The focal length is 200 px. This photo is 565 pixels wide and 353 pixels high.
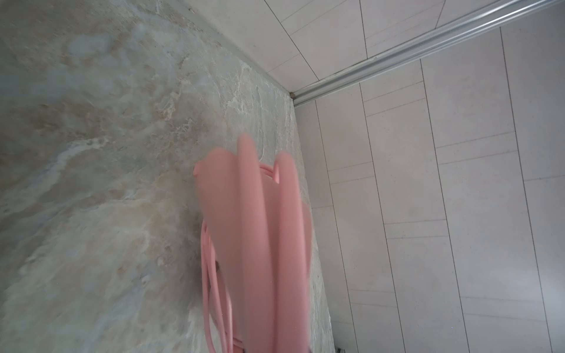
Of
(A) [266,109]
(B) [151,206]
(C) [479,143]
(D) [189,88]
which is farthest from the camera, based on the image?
(C) [479,143]

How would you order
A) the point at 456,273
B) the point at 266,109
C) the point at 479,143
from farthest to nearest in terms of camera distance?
the point at 456,273
the point at 479,143
the point at 266,109

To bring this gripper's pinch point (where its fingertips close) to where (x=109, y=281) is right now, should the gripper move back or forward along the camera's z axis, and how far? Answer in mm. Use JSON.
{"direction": "forward", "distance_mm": 48}

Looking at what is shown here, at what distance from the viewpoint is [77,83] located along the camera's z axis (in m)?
0.14

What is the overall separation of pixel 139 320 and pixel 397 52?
0.64 m

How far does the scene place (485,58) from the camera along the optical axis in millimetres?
410

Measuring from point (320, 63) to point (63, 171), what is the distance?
1.656 feet

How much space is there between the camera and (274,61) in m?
0.43

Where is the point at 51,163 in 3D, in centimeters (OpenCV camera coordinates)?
(-14.1, -1.5, 12.6)

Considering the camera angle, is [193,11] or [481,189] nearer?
[193,11]

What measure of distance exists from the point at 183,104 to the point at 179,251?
14.8 cm

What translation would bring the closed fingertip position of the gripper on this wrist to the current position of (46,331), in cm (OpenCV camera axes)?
(-13.1, 2.7, 1.9)

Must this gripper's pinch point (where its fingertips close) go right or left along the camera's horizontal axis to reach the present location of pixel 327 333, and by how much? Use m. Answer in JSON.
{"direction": "right", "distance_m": 0.140}

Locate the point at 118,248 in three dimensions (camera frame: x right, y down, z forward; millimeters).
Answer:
(-117, 43, 149)

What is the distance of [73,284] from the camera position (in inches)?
4.96

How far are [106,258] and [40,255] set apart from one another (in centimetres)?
3.4

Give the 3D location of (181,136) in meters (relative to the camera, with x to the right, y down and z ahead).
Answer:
(-0.099, -0.052, 0.213)

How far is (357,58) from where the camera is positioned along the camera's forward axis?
484 mm

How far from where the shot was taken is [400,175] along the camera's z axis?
50.3cm

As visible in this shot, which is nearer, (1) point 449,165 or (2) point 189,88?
(2) point 189,88

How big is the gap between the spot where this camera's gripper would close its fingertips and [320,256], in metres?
0.56

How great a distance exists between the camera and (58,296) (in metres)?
0.12

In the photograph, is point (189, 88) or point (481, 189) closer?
point (189, 88)

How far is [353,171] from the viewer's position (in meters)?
0.55

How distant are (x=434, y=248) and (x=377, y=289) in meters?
0.18

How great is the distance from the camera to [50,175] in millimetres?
125

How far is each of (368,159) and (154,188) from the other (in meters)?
0.51
